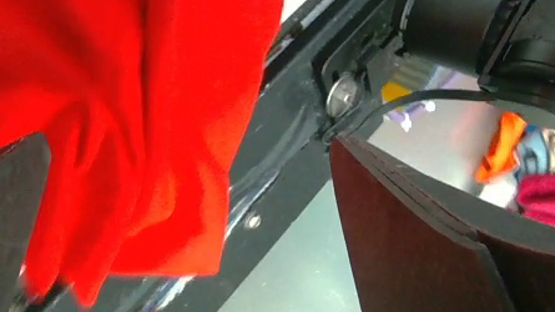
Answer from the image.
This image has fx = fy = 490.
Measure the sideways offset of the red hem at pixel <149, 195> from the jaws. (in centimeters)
2.2 cm to the left
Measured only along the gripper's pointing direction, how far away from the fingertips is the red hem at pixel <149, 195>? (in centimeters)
2.1 cm
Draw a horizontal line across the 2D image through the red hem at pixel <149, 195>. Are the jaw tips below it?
no
